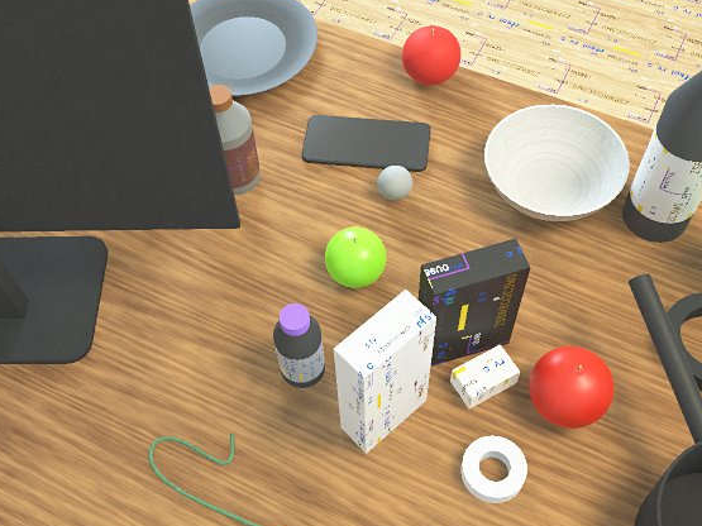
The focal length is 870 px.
<question>Depth of the bottle @ (237, 139) from the viewer? In cm, please. Digits only.</question>
<answer>100</answer>
<question>Estimate the distance between the camera and the phone @ (366, 143). In cm, please. Digits only.</question>
<answer>112</answer>
<question>What's the camera depth reading for pixel (496, 352)? In cm, please. Digits only.</question>
<answer>93</answer>
<question>What's the z-distance of pixel (329, 305) from the camera? In cm, please. Digits only.</question>
<answer>100</answer>
<question>Using depth, how far is pixel (496, 352) from the phone @ (366, 143)? In cm, please. Digits only.</question>
<answer>34</answer>
<question>Work out how far pixel (122, 304) is from the camera's viewpoint. In cm, please. Digits only.</question>
<answer>101</answer>
